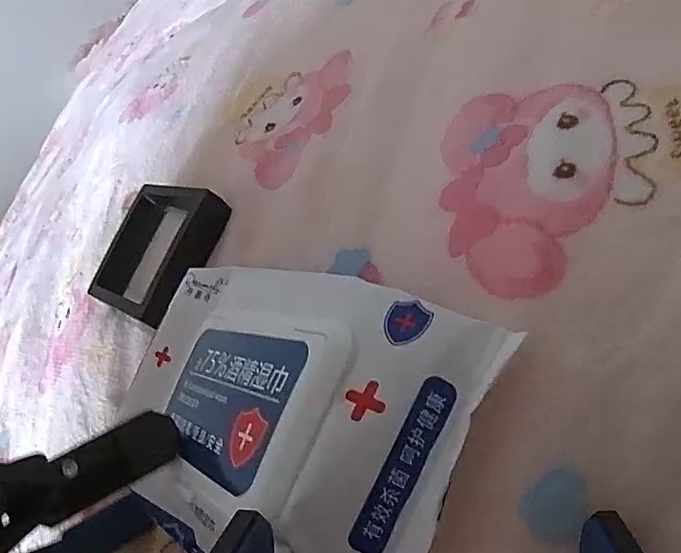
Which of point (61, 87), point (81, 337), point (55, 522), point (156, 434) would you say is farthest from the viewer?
point (61, 87)

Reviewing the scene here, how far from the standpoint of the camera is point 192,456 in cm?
15.3

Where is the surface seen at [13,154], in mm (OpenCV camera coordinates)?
(-1333, -548, 1868)

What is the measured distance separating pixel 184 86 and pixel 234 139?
137mm

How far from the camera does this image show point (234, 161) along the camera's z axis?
0.893ft

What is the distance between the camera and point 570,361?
116mm

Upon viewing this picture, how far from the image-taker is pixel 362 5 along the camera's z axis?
0.285 m

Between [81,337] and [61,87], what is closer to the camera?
[81,337]

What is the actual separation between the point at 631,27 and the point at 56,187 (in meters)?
0.586

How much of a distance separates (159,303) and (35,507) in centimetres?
12.0

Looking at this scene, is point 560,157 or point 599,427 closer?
point 599,427

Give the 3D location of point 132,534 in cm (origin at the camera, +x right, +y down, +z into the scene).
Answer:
(-8.7, 9.7, 18.6)

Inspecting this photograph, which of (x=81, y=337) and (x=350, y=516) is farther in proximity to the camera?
(x=81, y=337)

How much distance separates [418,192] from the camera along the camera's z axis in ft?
0.584

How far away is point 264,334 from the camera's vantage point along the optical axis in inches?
6.18

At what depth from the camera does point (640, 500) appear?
0.091 metres

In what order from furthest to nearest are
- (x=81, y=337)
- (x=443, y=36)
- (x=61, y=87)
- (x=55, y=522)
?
(x=61, y=87) → (x=81, y=337) → (x=443, y=36) → (x=55, y=522)

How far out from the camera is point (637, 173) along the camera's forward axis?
0.129 metres

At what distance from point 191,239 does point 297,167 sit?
0.057 meters

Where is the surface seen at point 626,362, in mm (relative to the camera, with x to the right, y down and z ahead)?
(63, 18, 107)

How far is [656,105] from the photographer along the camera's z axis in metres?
0.137

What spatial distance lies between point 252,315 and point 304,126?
11.6cm

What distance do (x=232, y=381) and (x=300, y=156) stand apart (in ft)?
0.386
